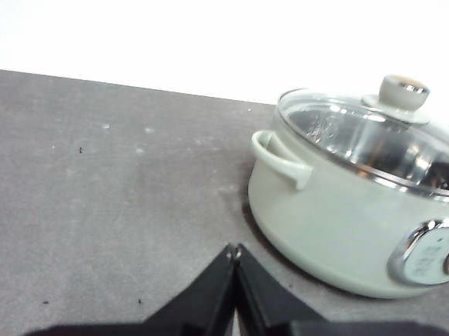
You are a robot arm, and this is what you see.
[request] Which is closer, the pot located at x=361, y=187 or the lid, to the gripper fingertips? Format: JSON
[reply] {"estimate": "pot"}
